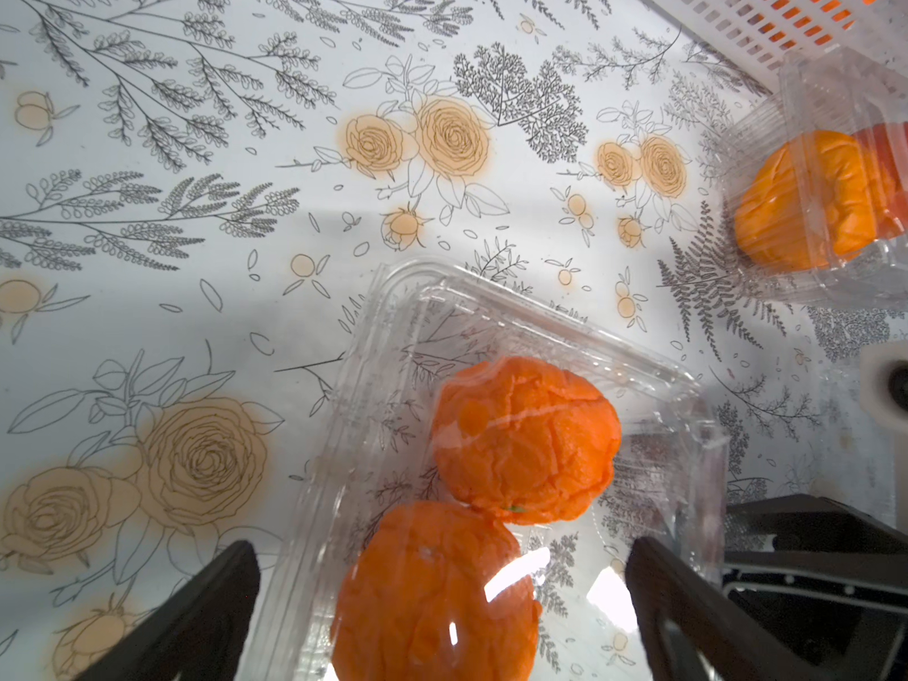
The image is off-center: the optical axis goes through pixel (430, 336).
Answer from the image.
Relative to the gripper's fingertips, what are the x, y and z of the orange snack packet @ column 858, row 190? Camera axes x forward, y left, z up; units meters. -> (0.113, -0.229, 0.126)
